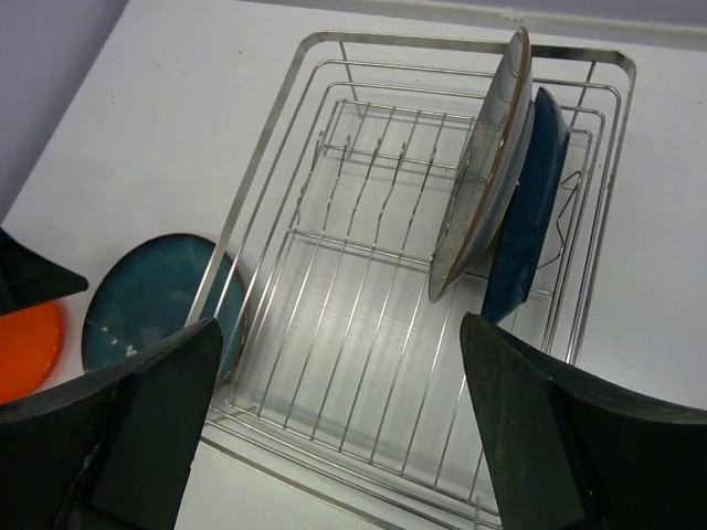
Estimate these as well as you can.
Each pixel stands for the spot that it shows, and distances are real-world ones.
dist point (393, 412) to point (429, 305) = 11 cm
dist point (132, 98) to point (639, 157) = 66 cm
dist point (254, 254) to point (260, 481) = 24 cm
